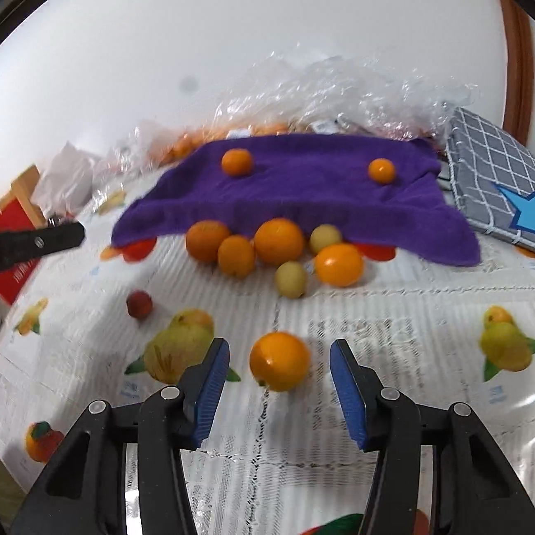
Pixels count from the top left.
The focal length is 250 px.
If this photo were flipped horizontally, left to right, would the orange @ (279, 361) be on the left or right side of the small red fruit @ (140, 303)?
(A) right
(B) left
(B) left
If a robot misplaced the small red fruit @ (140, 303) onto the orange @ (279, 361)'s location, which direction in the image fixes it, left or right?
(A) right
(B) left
(B) left
